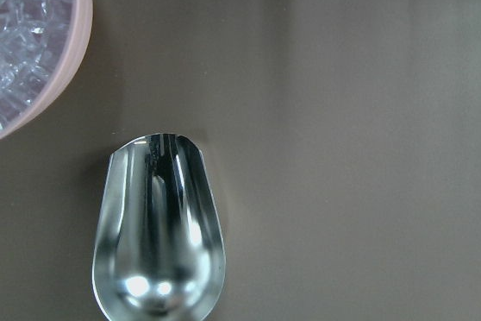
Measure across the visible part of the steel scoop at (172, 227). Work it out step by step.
Real size ≈ 8.8 cm
Edge pixels: (97, 227), (219, 227)
Apparent size = 219 - 97 = 122 px
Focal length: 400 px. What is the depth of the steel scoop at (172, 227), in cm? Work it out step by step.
Depth = focal length × real size / apparent size = 400 × 8.8 / 122 = 28.9 cm
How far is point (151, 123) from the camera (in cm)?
32.1
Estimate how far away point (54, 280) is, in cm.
32.1
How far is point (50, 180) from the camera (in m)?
0.318
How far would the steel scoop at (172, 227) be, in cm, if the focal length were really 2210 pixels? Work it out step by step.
Depth = focal length × real size / apparent size = 2210 × 8.8 / 122 = 159.4 cm
